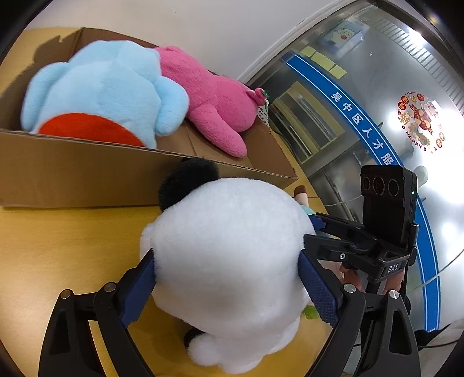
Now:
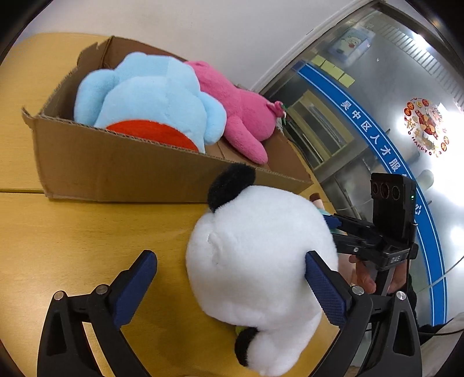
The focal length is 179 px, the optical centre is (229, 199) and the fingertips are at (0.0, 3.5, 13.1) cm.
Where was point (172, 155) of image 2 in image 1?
[103, 151]
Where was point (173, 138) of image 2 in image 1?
[105, 131]
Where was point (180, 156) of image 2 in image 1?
[114, 153]
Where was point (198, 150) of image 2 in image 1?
[141, 143]
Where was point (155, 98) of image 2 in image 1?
[90, 85]
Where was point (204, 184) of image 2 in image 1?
[154, 183]
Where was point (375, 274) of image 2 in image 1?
[365, 285]
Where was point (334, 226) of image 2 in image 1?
[317, 228]
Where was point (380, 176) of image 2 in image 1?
[373, 169]
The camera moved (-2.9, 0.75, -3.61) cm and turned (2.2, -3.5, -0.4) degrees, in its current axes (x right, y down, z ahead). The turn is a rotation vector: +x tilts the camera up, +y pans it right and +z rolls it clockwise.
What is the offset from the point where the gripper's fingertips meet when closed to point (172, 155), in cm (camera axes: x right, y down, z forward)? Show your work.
In image 1: (103, 151)
Lens distortion: too large to triangulate
Depth: about 12.6 cm
Right of the camera: about -4.3 cm
Down from the camera: about -3.3 cm
Offset = (right, down, depth) - fingertips = (-4.3, -3.3, 12.6) - (0.0, 3.5, 13.1) = (-4.3, -6.8, -0.5) cm
Between the fingers? no
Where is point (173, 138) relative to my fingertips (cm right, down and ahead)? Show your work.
In image 1: (105, 131)
Lens distortion: too large to triangulate
Depth: about 13.4 cm
Right of the camera: about -4.6 cm
Down from the camera: about -4.9 cm
Offset = (right, down, depth) - fingertips = (-4.6, -4.9, 13.4) - (0.0, 3.5, 13.1) = (-4.6, -8.4, 0.3) cm
Between the fingers? no
